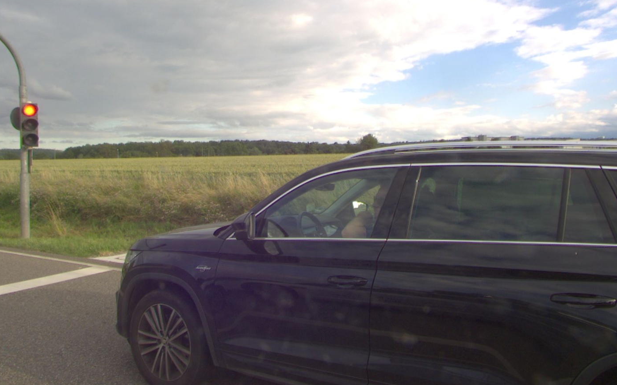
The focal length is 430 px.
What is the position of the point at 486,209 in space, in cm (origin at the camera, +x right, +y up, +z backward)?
(81, -7, -211)

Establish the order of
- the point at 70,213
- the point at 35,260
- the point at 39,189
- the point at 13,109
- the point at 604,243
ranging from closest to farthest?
the point at 604,243 → the point at 35,260 → the point at 13,109 → the point at 70,213 → the point at 39,189

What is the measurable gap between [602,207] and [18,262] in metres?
8.53

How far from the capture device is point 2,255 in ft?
26.3

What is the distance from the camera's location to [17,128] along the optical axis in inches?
423

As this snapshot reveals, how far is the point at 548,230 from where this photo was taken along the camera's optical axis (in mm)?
2217

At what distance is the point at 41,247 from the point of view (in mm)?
8876

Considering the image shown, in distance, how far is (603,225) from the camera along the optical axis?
2038mm

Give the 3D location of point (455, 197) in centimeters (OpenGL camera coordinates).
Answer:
(77, -2, -240)

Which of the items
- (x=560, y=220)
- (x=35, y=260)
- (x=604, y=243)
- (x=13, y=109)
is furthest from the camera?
(x=13, y=109)

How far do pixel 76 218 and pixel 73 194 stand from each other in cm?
117

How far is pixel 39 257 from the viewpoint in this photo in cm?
783

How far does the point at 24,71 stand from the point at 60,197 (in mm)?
5437

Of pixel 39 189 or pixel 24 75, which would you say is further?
pixel 39 189

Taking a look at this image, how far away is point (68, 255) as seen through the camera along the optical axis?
8119 mm

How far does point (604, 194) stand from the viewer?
2.06m

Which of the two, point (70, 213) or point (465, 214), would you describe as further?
point (70, 213)

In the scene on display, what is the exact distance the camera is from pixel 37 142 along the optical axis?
10.8 m

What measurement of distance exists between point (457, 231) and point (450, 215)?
13.7 inches

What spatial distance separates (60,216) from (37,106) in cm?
534

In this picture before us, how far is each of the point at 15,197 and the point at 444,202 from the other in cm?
1900

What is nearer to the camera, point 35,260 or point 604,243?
point 604,243

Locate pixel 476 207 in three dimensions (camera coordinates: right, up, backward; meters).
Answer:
(0.86, -0.07, -2.37)
